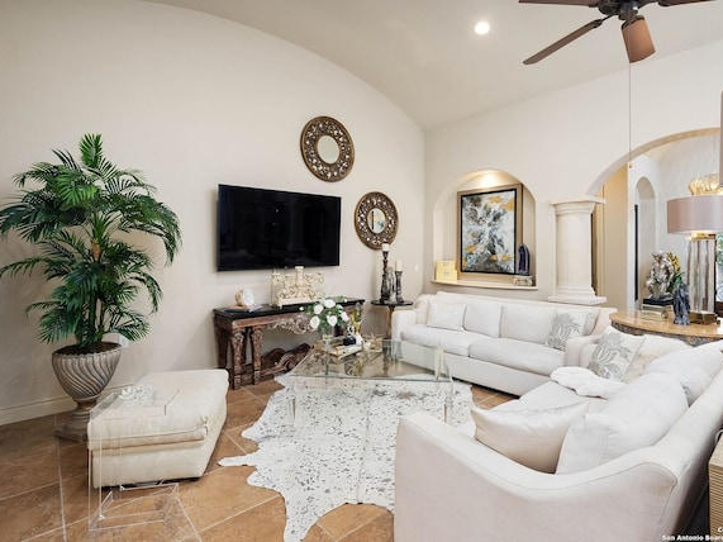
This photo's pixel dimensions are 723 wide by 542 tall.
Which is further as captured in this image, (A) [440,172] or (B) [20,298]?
(A) [440,172]

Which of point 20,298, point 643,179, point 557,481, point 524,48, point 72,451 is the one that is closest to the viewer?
point 557,481

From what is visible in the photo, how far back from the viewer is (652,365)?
1.87 m

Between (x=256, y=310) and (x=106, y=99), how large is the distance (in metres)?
2.31

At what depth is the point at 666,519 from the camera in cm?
89

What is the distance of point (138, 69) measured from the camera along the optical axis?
356 cm

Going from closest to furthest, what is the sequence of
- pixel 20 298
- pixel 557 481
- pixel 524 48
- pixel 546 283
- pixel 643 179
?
pixel 557 481, pixel 20 298, pixel 524 48, pixel 546 283, pixel 643 179

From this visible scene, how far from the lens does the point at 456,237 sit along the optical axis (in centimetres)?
598

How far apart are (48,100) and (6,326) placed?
6.08ft

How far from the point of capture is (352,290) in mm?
5127

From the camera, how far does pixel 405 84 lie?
16.6ft

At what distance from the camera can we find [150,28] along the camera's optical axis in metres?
3.63

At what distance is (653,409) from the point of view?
1.21 metres

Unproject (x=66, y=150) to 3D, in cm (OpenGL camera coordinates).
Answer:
(-247, 101, -323)

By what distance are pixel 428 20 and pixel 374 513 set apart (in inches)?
166

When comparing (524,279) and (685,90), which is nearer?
(685,90)

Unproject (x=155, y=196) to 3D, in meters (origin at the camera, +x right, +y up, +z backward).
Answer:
(-1.95, 0.70, -3.64)

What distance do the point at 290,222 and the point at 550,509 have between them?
3830mm

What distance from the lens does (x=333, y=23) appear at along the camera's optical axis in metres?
4.09

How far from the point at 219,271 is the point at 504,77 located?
3891 mm

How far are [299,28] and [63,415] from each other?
439cm

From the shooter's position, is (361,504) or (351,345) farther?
(351,345)

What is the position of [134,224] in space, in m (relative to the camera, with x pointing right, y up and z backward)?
(-1.81, 0.37, -3.07)
